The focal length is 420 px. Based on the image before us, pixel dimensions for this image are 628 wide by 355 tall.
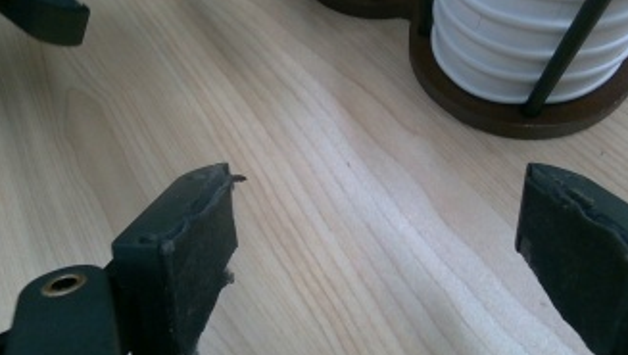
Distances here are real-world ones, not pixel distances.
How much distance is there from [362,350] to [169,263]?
110 mm

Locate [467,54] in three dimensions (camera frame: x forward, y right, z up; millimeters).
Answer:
(167, 64, 51)

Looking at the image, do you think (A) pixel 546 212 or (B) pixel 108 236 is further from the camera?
(B) pixel 108 236

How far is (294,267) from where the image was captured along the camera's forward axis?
174 millimetres

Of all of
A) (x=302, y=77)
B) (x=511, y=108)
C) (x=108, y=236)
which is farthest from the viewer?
(x=302, y=77)

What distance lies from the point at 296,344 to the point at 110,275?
106 mm

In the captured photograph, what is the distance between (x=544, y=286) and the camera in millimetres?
86

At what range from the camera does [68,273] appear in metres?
0.070

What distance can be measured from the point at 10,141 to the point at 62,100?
33mm

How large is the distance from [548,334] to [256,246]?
0.118m

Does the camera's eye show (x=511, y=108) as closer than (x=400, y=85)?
Yes

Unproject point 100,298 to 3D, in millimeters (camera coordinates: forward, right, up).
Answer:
(64, -31, -18)

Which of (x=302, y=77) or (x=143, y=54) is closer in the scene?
(x=302, y=77)

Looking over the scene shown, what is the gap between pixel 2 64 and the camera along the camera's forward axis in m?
0.264

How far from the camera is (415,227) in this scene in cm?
17.2

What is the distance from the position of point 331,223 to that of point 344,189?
17 millimetres

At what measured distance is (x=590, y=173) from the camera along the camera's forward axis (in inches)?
6.60

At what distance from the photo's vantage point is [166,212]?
3.03 inches

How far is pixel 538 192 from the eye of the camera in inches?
3.37

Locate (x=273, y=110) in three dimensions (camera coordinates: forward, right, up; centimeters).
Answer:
(21.2, -2.0, 3.4)

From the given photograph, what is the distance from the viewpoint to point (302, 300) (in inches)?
6.61

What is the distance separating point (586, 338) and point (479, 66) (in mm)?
120

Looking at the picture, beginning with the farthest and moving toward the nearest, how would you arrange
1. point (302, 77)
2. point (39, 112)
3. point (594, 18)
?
1. point (39, 112)
2. point (302, 77)
3. point (594, 18)
